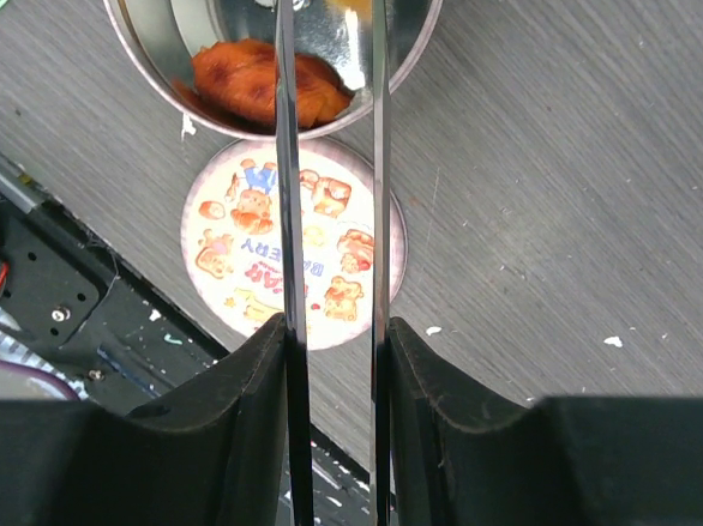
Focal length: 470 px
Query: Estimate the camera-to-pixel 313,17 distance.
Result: Around 0.232 meters.
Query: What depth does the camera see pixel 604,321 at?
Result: It's about 0.277 meters away.
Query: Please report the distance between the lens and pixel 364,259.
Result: Looks like 0.267 meters.
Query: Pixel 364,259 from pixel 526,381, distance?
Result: approx 0.134 meters
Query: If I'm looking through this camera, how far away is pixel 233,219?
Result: The camera is 0.268 meters from pixel 233,219.
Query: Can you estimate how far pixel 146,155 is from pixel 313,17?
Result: Best guess: 0.125 meters.
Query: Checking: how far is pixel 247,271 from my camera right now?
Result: About 0.280 meters from the camera.
